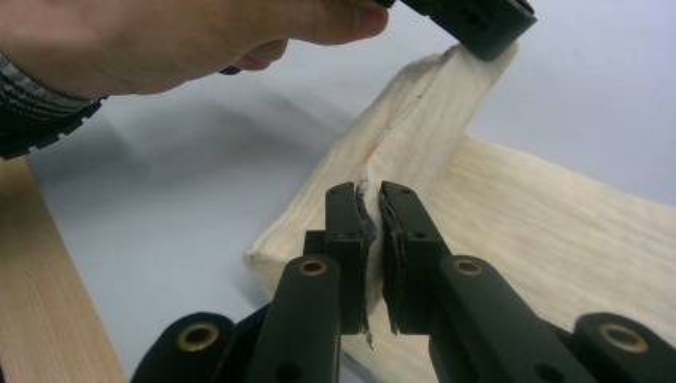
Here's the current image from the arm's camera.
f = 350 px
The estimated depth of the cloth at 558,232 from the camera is 17 cm.
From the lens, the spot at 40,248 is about 19 cm away.
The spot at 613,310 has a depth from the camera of 15 cm.
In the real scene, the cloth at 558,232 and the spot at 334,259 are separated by 15 cm, point to point.
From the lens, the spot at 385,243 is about 9 cm away.
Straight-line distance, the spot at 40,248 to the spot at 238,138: 12 cm.
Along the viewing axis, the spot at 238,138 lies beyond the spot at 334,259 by 15 cm.
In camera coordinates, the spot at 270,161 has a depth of 22 cm.
